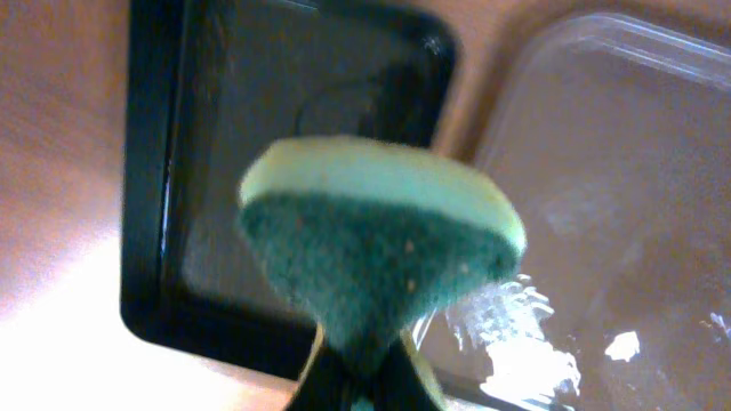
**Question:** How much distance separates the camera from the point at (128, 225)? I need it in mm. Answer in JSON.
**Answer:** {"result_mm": 274}

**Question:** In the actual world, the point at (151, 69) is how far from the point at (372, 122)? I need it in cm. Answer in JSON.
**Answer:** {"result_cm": 14.9}

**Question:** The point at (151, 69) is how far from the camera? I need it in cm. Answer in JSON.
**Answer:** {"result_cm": 24.1}

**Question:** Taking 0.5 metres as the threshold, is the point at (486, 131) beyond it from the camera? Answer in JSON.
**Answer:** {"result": false}

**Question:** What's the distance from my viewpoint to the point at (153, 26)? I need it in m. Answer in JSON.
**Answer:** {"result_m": 0.232}

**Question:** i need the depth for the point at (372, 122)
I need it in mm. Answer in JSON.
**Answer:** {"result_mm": 253}

